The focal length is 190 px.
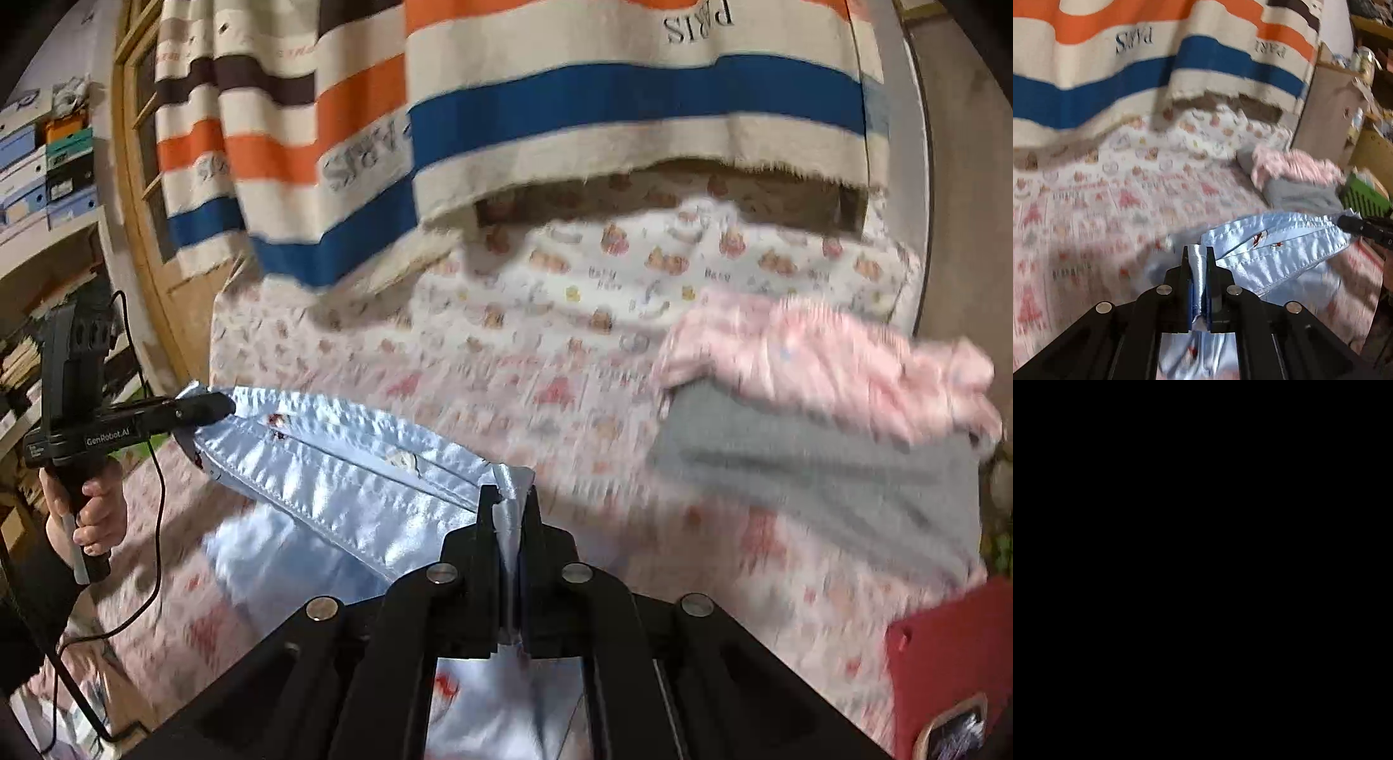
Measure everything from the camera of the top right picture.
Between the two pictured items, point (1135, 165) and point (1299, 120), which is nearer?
point (1135, 165)

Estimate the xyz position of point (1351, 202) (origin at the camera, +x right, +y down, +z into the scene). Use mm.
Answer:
(498, 31, 510)

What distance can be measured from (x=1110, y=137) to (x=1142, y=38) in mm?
195

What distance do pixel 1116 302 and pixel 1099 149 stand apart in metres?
0.285

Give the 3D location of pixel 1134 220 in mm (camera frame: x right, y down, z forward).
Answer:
(-102, 45, 274)

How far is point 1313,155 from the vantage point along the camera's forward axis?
65.2cm

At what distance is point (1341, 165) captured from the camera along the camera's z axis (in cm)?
74.9

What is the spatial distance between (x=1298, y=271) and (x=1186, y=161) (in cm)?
36.8

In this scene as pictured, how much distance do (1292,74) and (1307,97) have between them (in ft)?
0.799

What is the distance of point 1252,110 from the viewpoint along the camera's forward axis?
0.642 metres

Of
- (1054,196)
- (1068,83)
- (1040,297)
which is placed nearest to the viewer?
(1040,297)

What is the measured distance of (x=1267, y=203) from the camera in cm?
42.2

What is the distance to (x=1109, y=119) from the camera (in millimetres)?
289

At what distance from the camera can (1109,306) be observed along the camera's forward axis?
6.0cm

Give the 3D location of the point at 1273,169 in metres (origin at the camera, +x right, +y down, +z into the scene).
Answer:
(0.153, -0.045, 0.397)

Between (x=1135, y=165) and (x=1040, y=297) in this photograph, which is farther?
(x=1135, y=165)

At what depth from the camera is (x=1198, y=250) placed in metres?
0.108

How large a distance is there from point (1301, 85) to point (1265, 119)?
185 millimetres

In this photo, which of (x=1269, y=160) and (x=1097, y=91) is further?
(x=1269, y=160)

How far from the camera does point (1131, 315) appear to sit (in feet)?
0.200

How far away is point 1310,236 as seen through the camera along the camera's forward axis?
20.7cm

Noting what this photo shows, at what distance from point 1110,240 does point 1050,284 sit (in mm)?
101

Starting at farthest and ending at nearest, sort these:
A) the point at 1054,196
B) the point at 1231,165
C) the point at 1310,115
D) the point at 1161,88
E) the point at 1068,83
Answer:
the point at 1310,115 → the point at 1231,165 → the point at 1161,88 → the point at 1054,196 → the point at 1068,83
